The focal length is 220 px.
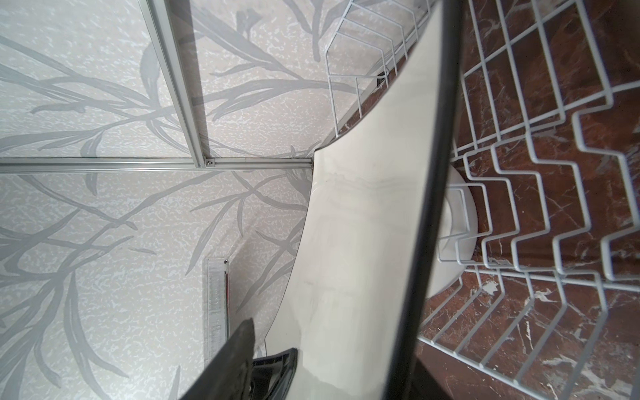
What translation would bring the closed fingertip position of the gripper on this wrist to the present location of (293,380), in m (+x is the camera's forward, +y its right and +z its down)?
(0.054, -0.011, 0.060)

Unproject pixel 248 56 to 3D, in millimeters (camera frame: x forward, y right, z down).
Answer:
(416, -117, -252)

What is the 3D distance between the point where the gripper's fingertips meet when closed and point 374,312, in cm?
3.3

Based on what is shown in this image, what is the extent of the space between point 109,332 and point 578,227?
95.6 centimetres

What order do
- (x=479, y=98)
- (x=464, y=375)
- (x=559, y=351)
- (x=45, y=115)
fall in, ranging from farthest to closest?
(x=45, y=115) → (x=464, y=375) → (x=479, y=98) → (x=559, y=351)

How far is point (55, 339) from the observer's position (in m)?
0.58

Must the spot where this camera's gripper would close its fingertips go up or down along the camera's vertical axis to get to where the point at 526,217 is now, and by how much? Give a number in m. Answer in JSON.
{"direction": "up", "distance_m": 0.034}

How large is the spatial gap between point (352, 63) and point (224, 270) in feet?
1.94

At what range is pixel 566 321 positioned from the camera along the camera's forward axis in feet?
0.74

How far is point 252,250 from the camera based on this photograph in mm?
786

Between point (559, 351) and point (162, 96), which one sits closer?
point (559, 351)

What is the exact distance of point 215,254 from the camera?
745mm

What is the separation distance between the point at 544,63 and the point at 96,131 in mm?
831

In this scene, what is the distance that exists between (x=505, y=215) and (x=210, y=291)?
0.74 metres

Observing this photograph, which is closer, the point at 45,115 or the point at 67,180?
the point at 45,115

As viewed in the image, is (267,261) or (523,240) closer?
(523,240)

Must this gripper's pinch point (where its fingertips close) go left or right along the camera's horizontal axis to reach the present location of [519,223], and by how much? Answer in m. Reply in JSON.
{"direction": "right", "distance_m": 0.238}

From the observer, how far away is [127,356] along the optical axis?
617mm

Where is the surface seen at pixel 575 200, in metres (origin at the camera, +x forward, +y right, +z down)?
(0.214, 0.252, -0.002)

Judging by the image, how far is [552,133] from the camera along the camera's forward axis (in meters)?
0.23

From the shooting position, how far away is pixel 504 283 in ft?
0.90

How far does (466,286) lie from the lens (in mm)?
319

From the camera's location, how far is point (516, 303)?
264 mm

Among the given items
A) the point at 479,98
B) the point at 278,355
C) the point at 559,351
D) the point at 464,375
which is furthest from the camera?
the point at 464,375

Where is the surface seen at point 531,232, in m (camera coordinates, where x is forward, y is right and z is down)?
(0.246, 0.241, 0.031)

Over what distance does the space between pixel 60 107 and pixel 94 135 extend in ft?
0.35

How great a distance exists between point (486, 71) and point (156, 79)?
0.55 m
